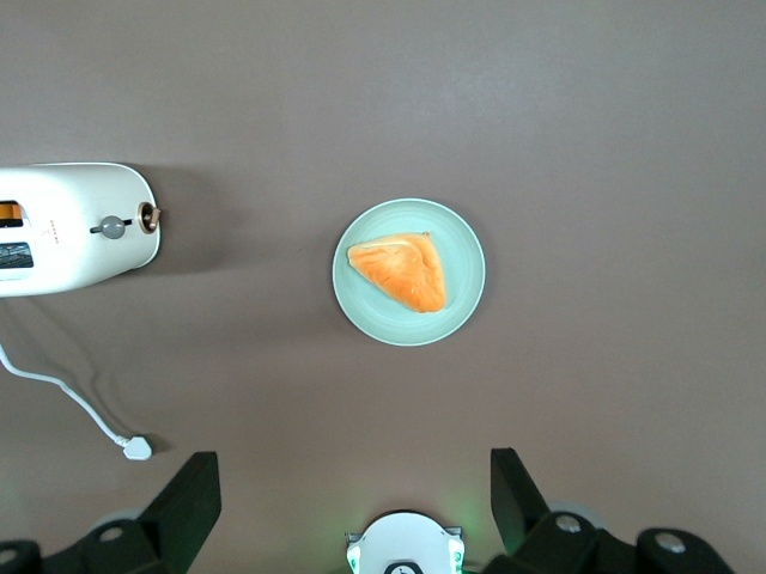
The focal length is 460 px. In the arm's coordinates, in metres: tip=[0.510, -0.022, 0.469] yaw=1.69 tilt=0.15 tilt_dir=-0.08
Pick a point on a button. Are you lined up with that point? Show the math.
Button: pixel (113, 226)
Spot straight below the gripper: (391, 232)
Error right in the picture ≈ -0.284 m
Error up in the picture ≈ 0.034 m
Picture right, in the arm's axes = (cos(yaw), sin(yaw)) = (cos(1.69), sin(1.69)) = (-0.119, 0.993)
Picture up, in the arm's axes = (-sin(yaw), cos(yaw)) = (-0.993, -0.119)
Move = error right × picture right + error up × picture up = -0.284 × (-0.119, 0.993) + 0.034 × (-0.993, -0.119) = (0.000, -0.286) m
New position = tip + move = (0.510, -0.022) + (0.000, -0.286) = (0.510, -0.308) m
Distance to move = √(0.000² + (-0.286)²) = 0.286 m
Lined up (within 0.02 m)? 0.286 ≥ 0.02, so no
